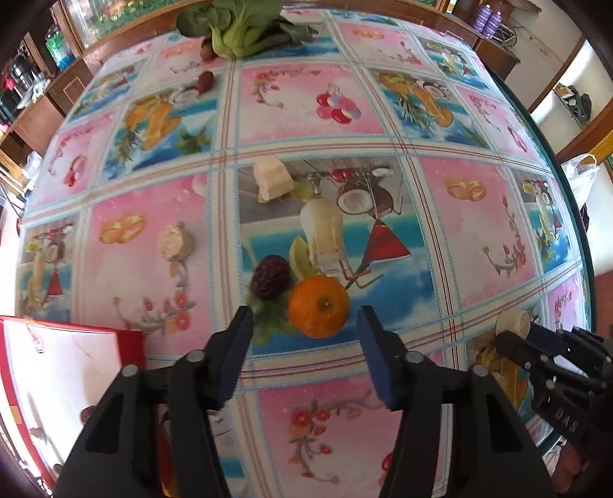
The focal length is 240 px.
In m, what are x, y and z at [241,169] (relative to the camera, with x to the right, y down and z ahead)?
(-0.045, -0.060, 0.158)

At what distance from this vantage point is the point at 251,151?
0.537 ft

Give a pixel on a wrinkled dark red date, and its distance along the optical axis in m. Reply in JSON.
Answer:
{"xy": [270, 276], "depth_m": 0.127}

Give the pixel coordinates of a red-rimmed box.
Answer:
(61,367)

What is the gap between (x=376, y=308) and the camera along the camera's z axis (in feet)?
0.451

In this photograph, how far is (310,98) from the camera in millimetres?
184

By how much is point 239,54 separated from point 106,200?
0.215m

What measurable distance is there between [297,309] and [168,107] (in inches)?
9.24

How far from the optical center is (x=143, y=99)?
185mm

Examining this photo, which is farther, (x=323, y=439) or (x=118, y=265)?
(x=118, y=265)

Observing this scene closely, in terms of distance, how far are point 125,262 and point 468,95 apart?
0.441 m

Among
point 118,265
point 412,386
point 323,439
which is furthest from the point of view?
point 118,265

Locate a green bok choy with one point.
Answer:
[241, 28]

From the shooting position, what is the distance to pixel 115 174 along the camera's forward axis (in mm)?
156

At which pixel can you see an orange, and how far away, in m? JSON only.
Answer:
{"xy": [318, 306], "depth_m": 0.110}

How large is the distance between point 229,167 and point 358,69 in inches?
7.65

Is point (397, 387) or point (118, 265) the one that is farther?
point (118, 265)

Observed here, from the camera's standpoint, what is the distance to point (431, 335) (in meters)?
0.133

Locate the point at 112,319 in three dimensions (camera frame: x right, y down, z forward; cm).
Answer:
(-14.0, 4.9, 12.5)

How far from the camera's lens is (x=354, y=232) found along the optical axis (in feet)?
0.491

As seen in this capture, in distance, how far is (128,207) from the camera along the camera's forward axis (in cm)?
14.8
